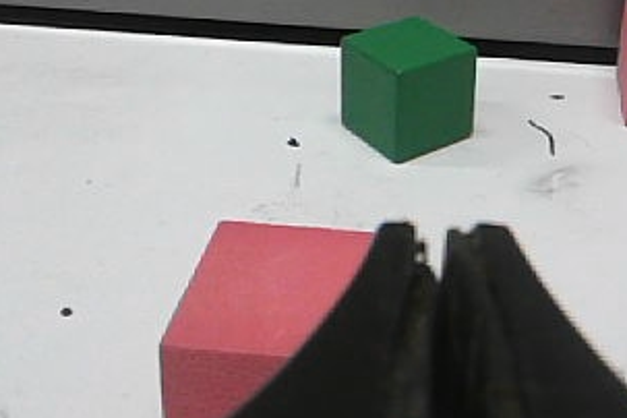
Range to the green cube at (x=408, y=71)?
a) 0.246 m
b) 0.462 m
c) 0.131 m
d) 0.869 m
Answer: b
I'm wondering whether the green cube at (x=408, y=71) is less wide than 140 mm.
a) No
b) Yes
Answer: b
